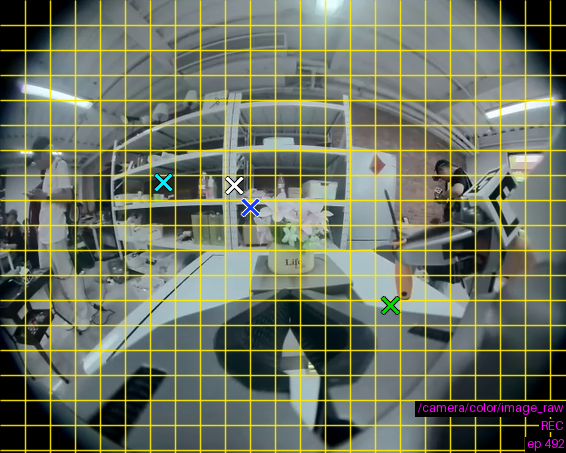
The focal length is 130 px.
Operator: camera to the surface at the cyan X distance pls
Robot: Seen from the camera, the surface at the cyan X lies at a depth of 159.2 cm.
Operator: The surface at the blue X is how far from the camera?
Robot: Seen from the camera, the surface at the blue X lies at a depth of 162.4 cm.
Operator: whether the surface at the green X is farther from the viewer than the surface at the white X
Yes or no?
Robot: no
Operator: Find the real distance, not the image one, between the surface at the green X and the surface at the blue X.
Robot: The real-world distance between the surface at the green X and the surface at the blue X is approximately 159.3 cm.
